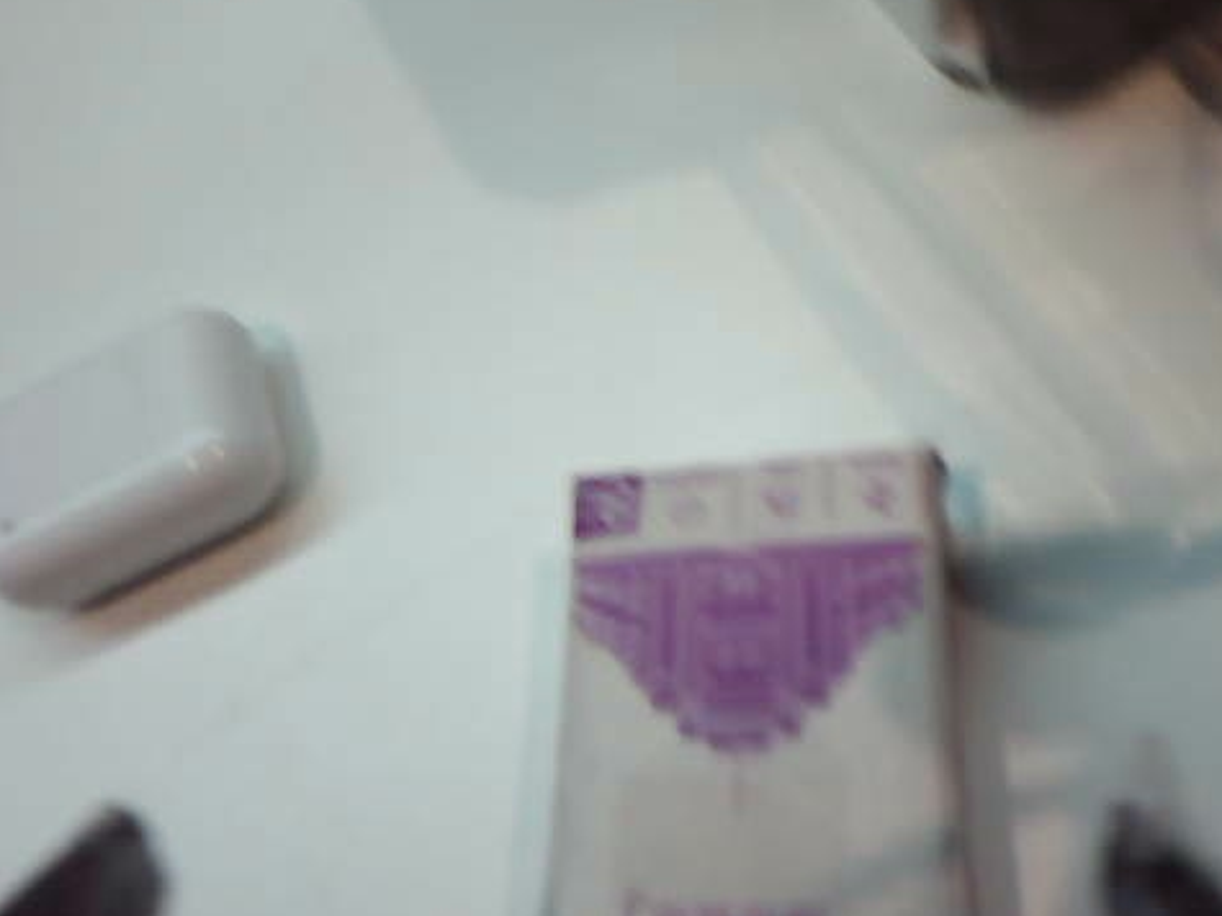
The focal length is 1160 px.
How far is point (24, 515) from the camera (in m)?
0.199
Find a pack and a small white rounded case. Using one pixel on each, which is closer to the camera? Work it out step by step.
Pack: at (767, 762), depth ≈ 14.1 cm
Small white rounded case: at (135, 454), depth ≈ 19.9 cm
Comparison: 14.1 < 19.9
Closer: pack
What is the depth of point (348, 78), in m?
0.259
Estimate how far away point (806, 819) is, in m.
0.137
